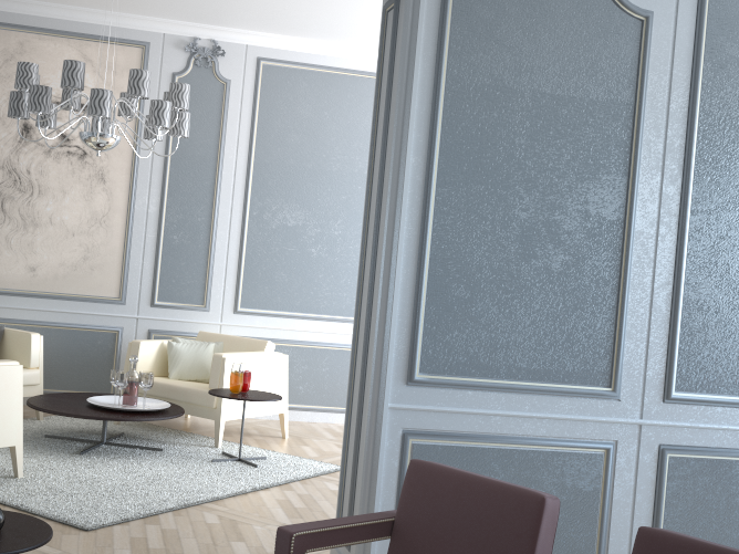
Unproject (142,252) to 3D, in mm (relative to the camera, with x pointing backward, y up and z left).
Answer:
(-6779, 170, 1591)

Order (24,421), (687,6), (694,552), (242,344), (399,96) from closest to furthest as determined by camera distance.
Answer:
(694,552)
(399,96)
(687,6)
(24,421)
(242,344)

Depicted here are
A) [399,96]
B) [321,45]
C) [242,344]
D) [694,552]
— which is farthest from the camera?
[321,45]

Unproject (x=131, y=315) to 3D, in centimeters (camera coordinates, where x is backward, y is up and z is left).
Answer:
(-676, -27, 166)

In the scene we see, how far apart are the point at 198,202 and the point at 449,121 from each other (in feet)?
12.1

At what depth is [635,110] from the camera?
3681mm

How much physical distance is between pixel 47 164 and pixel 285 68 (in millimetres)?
1816

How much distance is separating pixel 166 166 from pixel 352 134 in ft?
4.50

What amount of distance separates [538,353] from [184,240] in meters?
3.80

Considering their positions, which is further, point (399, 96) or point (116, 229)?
point (116, 229)

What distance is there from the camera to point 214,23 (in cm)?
672

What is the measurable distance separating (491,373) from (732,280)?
102 cm

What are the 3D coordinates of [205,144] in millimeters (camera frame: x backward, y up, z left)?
(-6866, 940, 1163)

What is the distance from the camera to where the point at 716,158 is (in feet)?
12.4

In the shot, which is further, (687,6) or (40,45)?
(40,45)

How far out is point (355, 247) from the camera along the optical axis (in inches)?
283

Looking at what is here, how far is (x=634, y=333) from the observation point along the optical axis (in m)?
3.71

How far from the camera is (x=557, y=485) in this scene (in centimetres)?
364

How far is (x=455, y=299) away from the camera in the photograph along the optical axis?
3.52 m

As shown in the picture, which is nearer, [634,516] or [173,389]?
[634,516]

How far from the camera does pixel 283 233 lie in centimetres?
704

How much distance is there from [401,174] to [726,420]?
1.57 m

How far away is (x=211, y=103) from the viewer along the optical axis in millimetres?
6868
